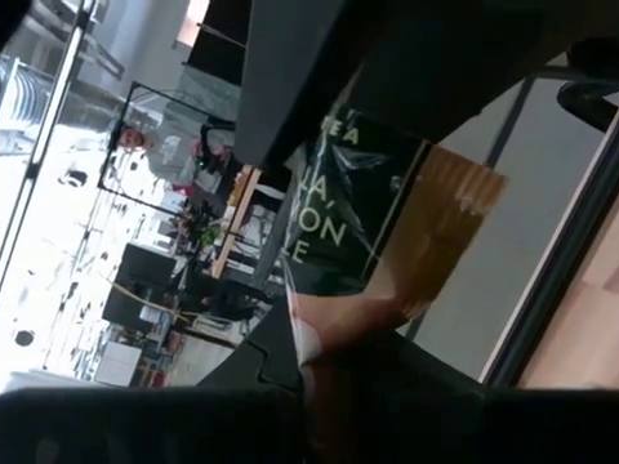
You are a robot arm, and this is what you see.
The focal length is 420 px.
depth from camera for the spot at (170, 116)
About 347.2 cm.
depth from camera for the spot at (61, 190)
About 343.7 cm.
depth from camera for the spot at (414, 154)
About 7.1 cm.
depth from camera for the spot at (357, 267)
About 7.3 cm.
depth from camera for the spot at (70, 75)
About 340.4 cm.
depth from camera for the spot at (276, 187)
About 317.1 cm.
